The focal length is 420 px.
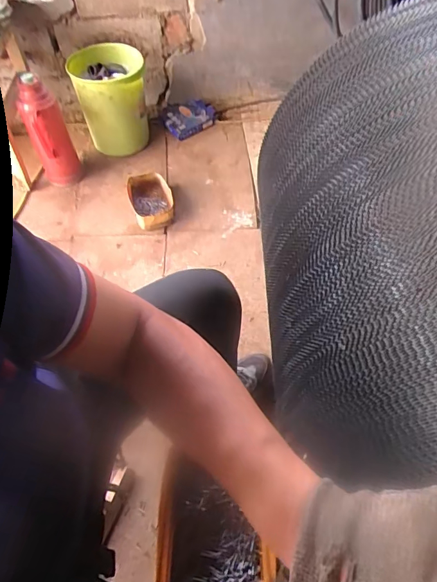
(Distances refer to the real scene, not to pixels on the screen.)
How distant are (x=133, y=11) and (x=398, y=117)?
1.064 meters

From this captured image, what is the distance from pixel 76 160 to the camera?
1.324 m

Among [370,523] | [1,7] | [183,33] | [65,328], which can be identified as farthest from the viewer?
[183,33]

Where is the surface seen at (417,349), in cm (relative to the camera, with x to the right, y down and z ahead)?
(17.9, 5.3, 37.8)

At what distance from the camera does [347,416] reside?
41.4cm

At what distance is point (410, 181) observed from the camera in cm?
45.7

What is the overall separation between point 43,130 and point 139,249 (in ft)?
1.378

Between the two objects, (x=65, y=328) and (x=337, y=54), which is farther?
(x=337, y=54)

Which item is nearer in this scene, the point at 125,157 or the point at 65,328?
the point at 65,328

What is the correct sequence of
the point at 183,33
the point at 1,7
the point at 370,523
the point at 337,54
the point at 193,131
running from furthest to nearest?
the point at 193,131
the point at 183,33
the point at 1,7
the point at 337,54
the point at 370,523

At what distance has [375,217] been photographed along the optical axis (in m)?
0.471

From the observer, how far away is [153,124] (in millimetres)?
1465

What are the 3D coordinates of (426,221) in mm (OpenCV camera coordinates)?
(209, -69, 422)

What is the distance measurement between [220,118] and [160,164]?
0.936 ft

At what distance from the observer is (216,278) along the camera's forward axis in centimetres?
60.7

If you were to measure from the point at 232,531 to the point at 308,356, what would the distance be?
220mm

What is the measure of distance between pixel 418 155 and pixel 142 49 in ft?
3.804

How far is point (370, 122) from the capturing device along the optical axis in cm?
53.2

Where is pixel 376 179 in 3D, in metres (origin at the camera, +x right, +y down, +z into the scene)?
(0.183, -0.130, 0.488)

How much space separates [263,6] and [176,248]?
81.1 cm

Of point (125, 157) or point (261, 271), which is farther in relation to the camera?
point (125, 157)

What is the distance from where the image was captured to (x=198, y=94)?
4.800 ft

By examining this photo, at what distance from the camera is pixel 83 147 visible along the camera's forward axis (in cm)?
140.2
